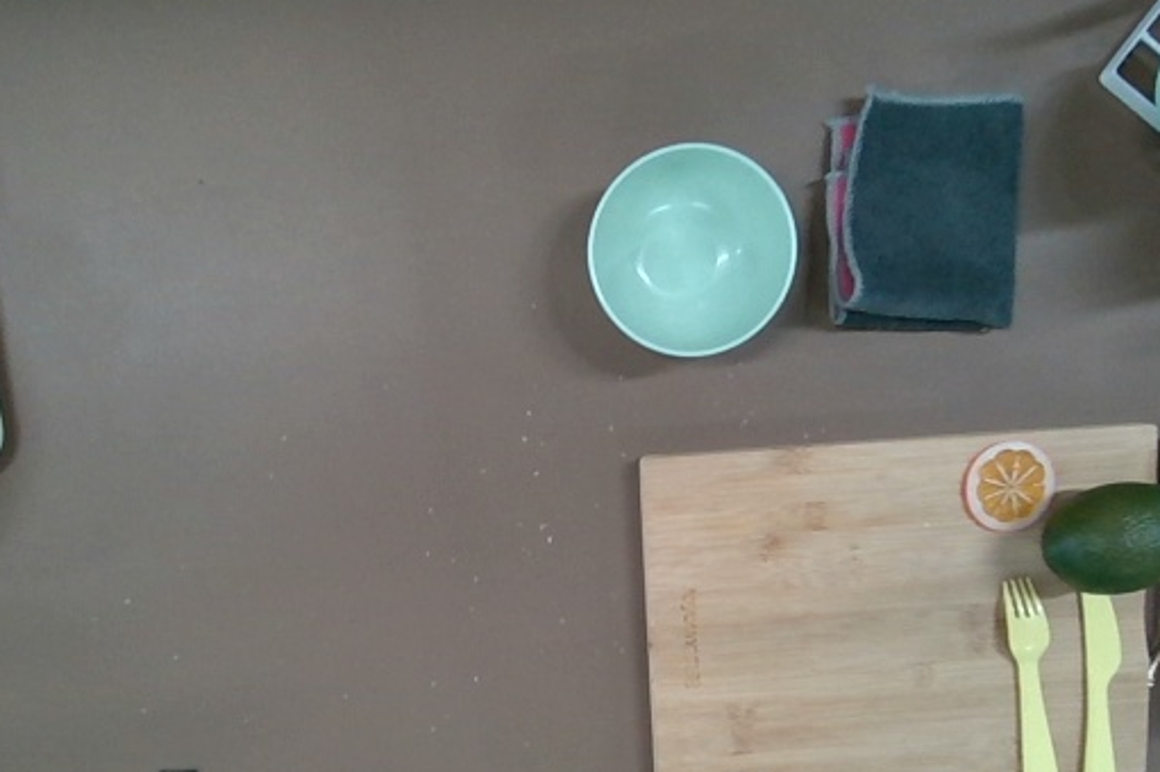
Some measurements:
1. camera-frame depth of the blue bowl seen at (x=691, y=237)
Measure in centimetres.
53.6
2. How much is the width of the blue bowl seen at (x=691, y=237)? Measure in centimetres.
11.8
